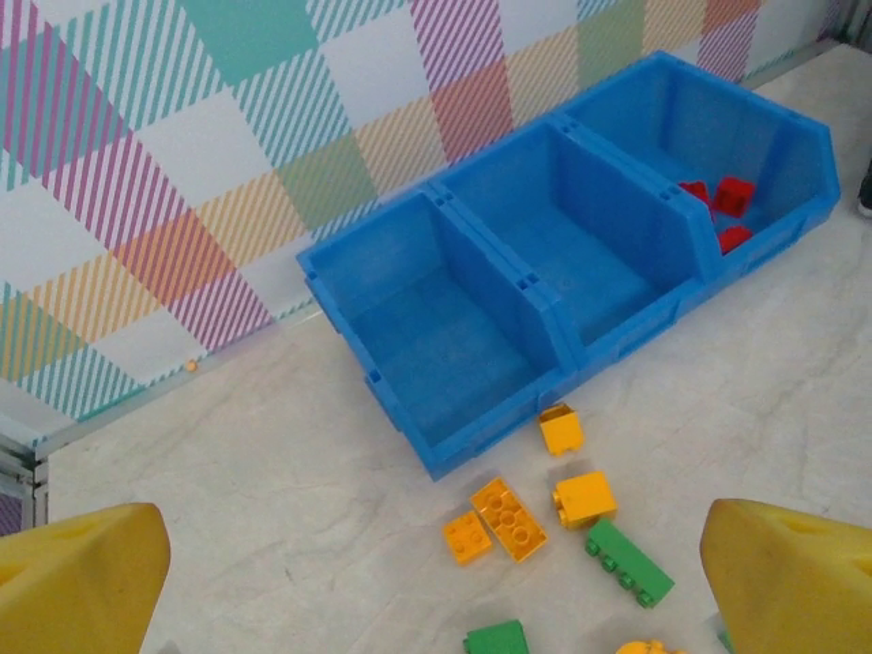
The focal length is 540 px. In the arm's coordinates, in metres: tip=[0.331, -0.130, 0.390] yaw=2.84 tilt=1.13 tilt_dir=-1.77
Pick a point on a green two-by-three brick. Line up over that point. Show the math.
Green two-by-three brick: pixel (641, 575)
Spot straight below the gripper: below the picture
Error right in the picture ≈ 0.083 m
Error up in the picture ≈ 0.064 m
Picture right, in the arm's axes = (cos(yaw), sin(yaw)) = (cos(2.84), sin(2.84)) = (-0.955, 0.297)
Picture up, in the arm's axes = (-sin(yaw), cos(yaw)) = (-0.297, -0.955)
Move = error right × picture right + error up × picture up = 0.083 × (-0.955, 0.297) + 0.064 × (-0.297, -0.955) = (-0.098, -0.036) m
Goal = tip + move = (0.331, -0.130) + (-0.098, -0.036) = (0.233, -0.166) m
Distance to move = √((-0.098)² + (-0.036)²) = 0.104 m
Lined up already (within 0.02 m)? 0.104 ≥ 0.02, so no
